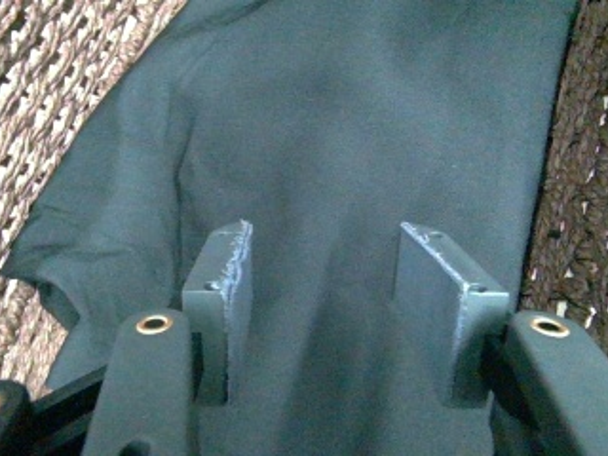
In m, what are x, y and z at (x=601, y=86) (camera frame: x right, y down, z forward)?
(0.136, -0.065, 0.193)

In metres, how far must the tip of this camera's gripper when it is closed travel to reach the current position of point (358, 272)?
0.036

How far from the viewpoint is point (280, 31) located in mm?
152

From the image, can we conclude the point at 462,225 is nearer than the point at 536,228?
Yes

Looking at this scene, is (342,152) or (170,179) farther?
(170,179)

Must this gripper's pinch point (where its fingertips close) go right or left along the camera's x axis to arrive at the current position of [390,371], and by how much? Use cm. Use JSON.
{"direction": "right", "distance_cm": 2.4}

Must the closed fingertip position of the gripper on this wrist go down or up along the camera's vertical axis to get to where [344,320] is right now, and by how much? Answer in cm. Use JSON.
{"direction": "down", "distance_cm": 2.4}

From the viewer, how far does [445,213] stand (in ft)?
0.495

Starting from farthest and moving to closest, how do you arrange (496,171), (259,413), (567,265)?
(567,265), (496,171), (259,413)

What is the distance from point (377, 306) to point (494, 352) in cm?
7.5

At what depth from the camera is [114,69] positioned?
22.2 cm

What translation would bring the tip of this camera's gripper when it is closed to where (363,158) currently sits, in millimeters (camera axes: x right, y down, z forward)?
(16, -32, 32)

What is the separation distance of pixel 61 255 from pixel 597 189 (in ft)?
0.747

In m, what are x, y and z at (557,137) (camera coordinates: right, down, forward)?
(0.114, -0.041, 0.189)

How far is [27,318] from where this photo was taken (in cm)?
20.2

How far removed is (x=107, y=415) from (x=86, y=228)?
0.150 metres

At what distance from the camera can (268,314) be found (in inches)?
5.48

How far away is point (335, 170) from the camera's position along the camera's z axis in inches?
5.71

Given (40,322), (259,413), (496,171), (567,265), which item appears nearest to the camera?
(259,413)

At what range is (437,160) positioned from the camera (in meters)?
0.151

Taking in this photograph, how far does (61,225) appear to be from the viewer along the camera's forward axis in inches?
7.10

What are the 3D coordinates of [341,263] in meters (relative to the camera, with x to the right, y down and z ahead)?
(0.013, 0.012, 0.146)

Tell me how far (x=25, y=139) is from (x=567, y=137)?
0.244 m

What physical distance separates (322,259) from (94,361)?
0.102 meters

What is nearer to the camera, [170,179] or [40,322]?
[170,179]

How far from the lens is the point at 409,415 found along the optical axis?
0.140 metres

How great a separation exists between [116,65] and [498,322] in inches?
8.99
